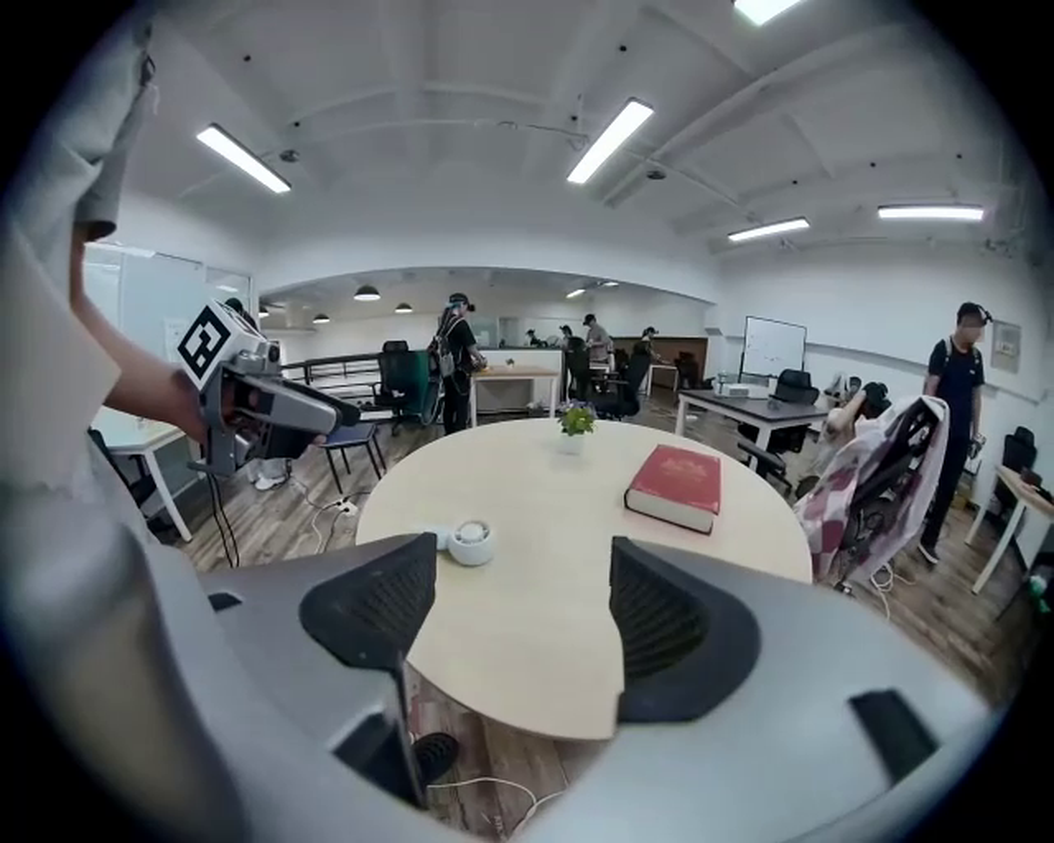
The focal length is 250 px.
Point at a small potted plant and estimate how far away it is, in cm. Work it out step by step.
Pixel: (577, 422)
Endpoints: (567, 451), (583, 403)
Apparent size = sqrt((583 - 567)^2 + (451 - 403)^2) = 51 px
True size: about 14.8 cm
Depth = focal length * true size / apparent size = 250 * 14.8 / 51 = 72.5 cm
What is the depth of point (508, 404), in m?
3.706
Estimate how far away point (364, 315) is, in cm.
446.6
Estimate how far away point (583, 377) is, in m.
3.169
